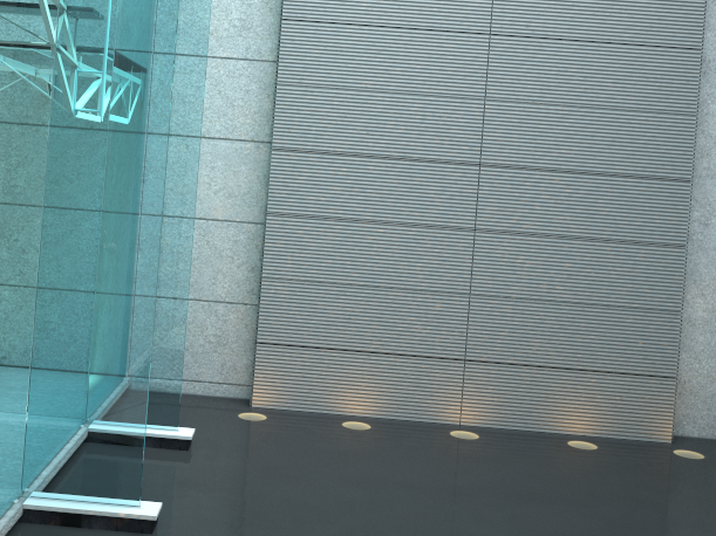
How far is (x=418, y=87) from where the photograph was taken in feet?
16.1

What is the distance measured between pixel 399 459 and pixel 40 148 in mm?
2064

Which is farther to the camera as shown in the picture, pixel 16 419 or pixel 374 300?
pixel 374 300

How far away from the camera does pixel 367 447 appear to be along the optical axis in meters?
4.52

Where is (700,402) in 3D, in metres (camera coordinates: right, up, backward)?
(1.66, -0.64, -5.31)

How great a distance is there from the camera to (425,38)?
4896 mm

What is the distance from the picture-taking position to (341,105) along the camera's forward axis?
4912 millimetres

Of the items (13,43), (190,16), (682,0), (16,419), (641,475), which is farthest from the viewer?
(682,0)

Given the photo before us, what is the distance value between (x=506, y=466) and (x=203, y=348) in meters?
1.61

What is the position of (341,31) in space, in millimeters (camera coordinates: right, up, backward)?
(-75, 1127, -4871)

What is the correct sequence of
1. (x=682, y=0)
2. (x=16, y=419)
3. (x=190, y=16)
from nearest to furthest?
(x=16, y=419) → (x=190, y=16) → (x=682, y=0)

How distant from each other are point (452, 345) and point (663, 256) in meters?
1.07

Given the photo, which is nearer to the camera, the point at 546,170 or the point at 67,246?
the point at 67,246

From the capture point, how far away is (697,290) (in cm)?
526

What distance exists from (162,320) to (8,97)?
1627mm

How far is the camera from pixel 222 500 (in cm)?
365

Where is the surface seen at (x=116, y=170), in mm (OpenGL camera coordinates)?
(-756, 304, -3199)

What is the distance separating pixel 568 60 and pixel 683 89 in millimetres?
551

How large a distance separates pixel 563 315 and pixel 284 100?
1.67 metres

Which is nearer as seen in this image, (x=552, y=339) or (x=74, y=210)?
(x=74, y=210)

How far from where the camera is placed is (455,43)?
4907mm

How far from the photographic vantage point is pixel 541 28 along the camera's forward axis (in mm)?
4909

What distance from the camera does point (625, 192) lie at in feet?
16.4
